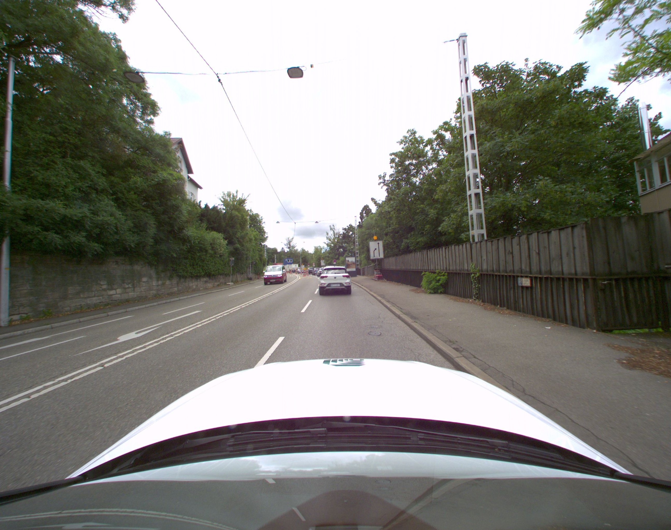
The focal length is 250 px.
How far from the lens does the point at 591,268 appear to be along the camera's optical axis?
456 cm

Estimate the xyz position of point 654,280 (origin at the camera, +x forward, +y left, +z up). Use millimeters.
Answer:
(4475, -5602, -306)

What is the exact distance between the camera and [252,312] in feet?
28.7

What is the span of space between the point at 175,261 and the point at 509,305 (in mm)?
19726

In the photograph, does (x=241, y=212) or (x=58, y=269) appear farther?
(x=241, y=212)

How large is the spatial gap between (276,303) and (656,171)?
15.0 metres

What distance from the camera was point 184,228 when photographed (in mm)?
17074

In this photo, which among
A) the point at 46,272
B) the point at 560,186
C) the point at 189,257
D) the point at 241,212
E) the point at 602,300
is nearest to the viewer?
the point at 602,300

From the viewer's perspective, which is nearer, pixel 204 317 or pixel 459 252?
pixel 204 317

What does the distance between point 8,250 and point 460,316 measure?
14427 millimetres

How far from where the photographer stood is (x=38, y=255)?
978cm

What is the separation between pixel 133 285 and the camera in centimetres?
1420

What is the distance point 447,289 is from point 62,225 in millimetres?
15301

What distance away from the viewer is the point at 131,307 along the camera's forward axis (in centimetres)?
1207

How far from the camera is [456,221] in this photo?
11.2m

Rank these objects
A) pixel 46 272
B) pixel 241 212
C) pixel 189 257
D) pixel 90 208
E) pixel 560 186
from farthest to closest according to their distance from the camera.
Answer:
pixel 241 212, pixel 189 257, pixel 90 208, pixel 46 272, pixel 560 186

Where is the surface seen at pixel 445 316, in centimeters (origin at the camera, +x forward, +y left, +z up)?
(622, -262, -129)

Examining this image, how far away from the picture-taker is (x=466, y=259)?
8.78 metres

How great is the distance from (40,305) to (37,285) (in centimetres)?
78

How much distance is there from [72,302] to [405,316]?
45.4 ft

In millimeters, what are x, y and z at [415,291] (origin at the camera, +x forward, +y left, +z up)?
(11658, -3505, -1294)

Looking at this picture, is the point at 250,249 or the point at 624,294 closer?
the point at 624,294

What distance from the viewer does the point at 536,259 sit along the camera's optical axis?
5.73 metres
